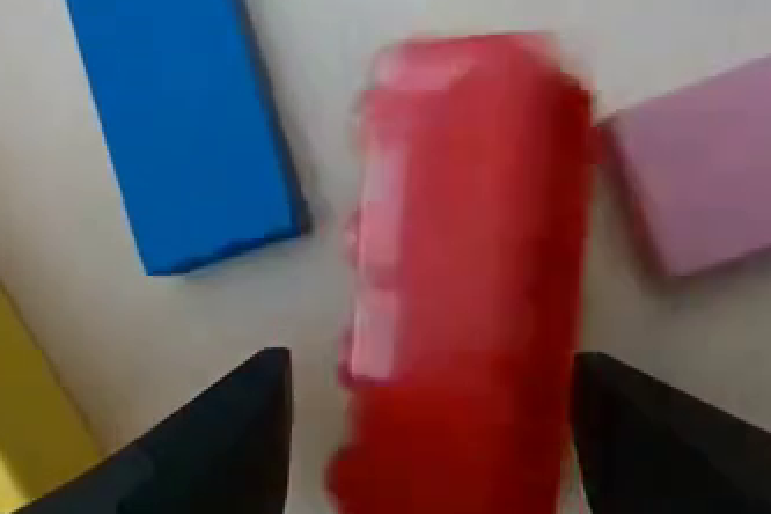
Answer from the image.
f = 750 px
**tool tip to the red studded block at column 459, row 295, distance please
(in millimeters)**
It measures 24 mm.

